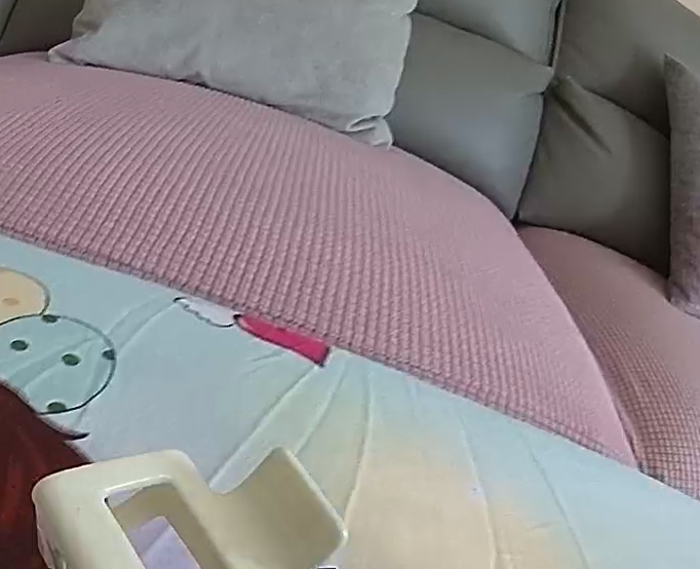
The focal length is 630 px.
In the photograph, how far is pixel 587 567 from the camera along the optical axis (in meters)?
0.259

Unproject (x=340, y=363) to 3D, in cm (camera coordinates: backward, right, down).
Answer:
(-31.9, -0.5, 3.9)

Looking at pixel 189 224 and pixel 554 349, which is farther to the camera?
pixel 554 349

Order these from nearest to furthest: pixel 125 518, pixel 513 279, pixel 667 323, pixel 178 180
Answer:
pixel 125 518 < pixel 178 180 < pixel 513 279 < pixel 667 323

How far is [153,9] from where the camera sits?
653 millimetres

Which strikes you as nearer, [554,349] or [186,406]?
[186,406]

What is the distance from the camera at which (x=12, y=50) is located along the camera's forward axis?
31.29 inches

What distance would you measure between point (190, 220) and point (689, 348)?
0.545m

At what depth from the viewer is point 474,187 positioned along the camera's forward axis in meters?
0.891

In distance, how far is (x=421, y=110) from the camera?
829mm

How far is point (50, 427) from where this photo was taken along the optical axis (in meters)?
0.200

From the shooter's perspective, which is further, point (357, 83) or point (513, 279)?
point (357, 83)

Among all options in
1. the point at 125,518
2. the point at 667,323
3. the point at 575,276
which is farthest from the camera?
the point at 575,276

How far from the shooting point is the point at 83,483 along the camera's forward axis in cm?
9.8

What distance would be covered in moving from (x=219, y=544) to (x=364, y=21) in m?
0.727

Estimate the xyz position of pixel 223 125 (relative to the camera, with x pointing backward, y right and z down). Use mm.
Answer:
(-578, -112, -152)

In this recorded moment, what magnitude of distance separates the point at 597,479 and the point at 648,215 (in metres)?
0.663

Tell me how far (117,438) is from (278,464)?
0.403ft

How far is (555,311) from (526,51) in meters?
0.554

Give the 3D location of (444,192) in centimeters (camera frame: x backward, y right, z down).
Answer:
(-71.6, 11.1, -10.6)

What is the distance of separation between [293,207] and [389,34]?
39.0cm

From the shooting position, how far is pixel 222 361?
0.273 metres

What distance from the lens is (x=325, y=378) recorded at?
296 mm
